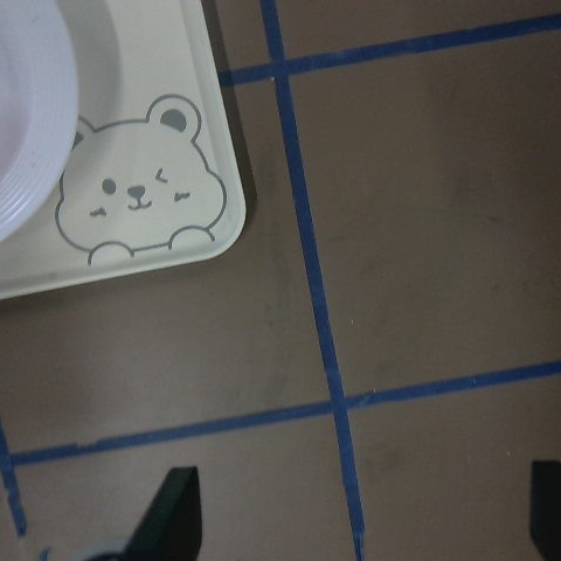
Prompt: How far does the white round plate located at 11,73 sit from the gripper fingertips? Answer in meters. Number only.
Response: 0.348

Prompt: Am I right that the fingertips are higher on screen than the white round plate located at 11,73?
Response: no

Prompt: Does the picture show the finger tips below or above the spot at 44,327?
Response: below

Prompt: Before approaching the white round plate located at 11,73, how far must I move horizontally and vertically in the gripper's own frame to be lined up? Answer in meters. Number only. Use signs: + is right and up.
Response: [-0.216, 0.171]

